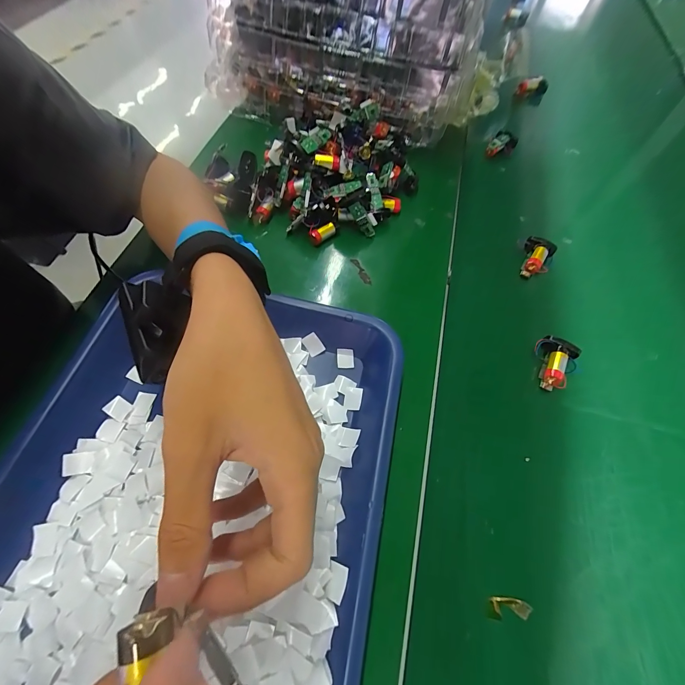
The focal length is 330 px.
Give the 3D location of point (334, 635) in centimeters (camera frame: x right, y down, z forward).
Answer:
(-0.5, 17.5, 19.7)

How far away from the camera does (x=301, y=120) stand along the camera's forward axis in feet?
1.378

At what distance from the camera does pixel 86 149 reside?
221 mm

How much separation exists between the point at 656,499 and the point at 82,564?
0.431 m

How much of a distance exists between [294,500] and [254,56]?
501mm

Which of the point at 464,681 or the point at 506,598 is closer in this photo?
the point at 464,681

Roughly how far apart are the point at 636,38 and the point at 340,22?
83.6 centimetres

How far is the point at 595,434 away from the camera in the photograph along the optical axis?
0.967ft

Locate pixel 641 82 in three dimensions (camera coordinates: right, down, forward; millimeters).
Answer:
(642, -559, 708)

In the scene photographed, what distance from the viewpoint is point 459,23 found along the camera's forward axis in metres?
0.352

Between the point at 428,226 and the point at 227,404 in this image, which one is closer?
the point at 227,404

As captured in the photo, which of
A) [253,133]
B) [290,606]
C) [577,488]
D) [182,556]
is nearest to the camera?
[182,556]

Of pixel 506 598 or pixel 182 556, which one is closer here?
pixel 182 556

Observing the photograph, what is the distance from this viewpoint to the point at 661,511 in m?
0.267

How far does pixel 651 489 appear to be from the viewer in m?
0.275

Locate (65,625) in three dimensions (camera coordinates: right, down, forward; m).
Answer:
(-0.168, 0.172, 0.200)

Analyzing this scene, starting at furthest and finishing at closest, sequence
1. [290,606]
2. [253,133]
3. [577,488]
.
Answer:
[253,133] > [577,488] > [290,606]

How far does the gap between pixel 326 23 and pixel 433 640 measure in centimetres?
57.8

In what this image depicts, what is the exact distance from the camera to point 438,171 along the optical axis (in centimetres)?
46.3

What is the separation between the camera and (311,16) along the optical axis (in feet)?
1.177

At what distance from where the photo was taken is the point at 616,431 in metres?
0.295

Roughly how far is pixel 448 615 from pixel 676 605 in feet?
0.540

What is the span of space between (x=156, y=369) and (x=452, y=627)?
0.259 meters
